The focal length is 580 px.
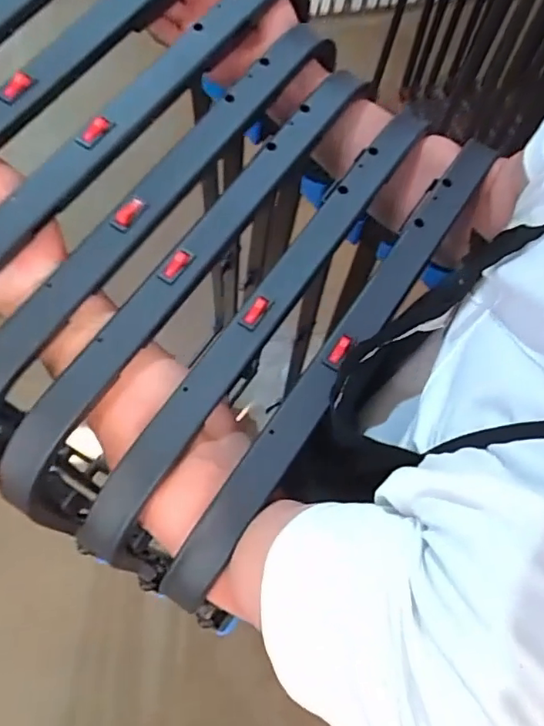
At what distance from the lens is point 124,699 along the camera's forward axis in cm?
158.7

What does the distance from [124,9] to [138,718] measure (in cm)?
168.4

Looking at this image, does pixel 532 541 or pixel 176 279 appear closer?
pixel 532 541

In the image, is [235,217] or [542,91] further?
[542,91]

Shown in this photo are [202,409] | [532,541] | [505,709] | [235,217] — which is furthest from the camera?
[235,217]

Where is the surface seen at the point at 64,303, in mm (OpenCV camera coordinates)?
(-144, -41, 400)

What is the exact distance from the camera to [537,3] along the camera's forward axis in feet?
4.507

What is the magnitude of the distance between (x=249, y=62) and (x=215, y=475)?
0.352 meters

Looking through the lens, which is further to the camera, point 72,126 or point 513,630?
point 72,126

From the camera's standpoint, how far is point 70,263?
1.319 feet

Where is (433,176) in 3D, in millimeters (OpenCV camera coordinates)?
(147, -170, 522)

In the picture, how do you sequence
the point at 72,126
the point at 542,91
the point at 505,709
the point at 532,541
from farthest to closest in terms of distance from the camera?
the point at 542,91 → the point at 72,126 → the point at 532,541 → the point at 505,709

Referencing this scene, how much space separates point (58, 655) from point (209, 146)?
1614mm

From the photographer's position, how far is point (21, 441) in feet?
1.246

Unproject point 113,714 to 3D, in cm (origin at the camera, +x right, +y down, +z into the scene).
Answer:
(-43.0, 95.3, 156.3)

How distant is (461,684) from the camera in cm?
19.1

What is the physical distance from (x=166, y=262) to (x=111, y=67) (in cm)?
22.1

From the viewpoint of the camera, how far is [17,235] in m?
0.398

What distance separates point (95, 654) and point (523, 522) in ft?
5.639

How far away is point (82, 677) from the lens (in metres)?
1.592

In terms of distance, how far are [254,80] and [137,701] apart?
5.433 feet

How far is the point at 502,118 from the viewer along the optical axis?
1.712 m

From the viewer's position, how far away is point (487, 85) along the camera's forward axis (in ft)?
5.325
